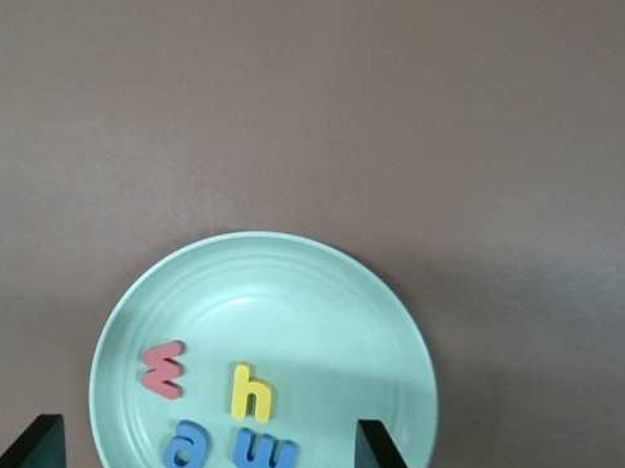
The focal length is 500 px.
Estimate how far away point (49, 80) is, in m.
0.32
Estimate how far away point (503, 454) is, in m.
0.29
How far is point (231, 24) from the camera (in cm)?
30.4
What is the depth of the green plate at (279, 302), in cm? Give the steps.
Actual size: about 19.8 cm
Opposite edges: (89, 394), (435, 394)
Apparent size = 435 - 89 = 346 px
Distance from the camera = focal length * actual size / apparent size = 500 * 19.8 / 346 = 28.6 cm
